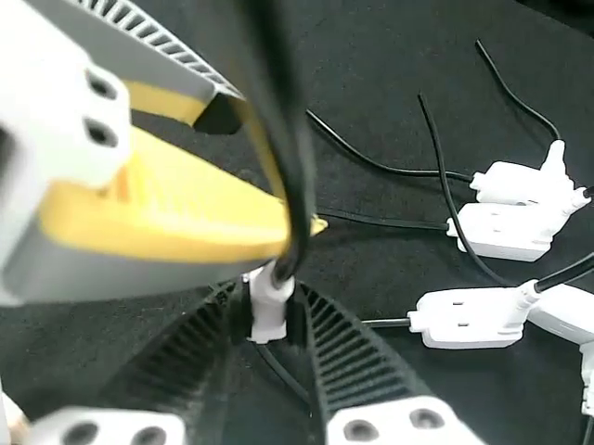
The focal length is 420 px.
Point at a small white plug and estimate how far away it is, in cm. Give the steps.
Pixel: (457, 319)
Endpoints: (410, 326), (528, 312)
Size in pixels = sqrt((528 - 410)^2 + (326 - 312)^2) = 119 px
Real size: about 6.0 cm
Distance from the camera = focal length * real size / size in pixels = 420 * 6.0 / 119 = 21.2 cm
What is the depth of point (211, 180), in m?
0.079
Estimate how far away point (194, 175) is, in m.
0.076
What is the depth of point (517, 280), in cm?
25.3
